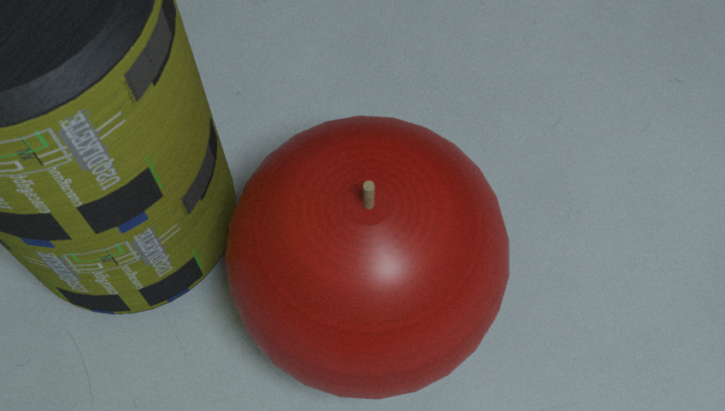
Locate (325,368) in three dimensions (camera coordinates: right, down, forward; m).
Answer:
(-0.009, 0.039, 0.210)

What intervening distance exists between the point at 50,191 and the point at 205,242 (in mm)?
71

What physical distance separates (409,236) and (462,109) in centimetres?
10.0

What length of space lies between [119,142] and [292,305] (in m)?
0.055

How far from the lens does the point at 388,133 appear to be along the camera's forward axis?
0.713ft

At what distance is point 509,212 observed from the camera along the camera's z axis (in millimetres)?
278

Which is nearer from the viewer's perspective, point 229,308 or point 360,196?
point 360,196

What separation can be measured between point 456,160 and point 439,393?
7.5 cm

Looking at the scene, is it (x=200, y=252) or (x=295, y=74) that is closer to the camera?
(x=200, y=252)

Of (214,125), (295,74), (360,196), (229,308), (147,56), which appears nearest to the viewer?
(147,56)

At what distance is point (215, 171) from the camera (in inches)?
9.31

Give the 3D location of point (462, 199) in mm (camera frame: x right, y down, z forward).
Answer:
(24, -1, 211)

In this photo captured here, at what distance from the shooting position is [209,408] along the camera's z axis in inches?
9.98

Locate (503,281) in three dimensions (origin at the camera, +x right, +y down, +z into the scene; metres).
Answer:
(0.036, 0.019, 0.223)

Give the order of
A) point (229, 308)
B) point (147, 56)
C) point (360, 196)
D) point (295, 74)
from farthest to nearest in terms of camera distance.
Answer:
1. point (295, 74)
2. point (229, 308)
3. point (360, 196)
4. point (147, 56)

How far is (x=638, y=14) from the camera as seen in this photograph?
30.7cm

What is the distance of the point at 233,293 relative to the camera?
223 mm

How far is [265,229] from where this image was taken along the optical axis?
209 millimetres

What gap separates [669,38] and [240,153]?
0.495 ft

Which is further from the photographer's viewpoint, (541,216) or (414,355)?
(541,216)

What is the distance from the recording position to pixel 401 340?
8.03 inches

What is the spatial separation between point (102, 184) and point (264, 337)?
0.056 m

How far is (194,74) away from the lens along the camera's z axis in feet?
0.676
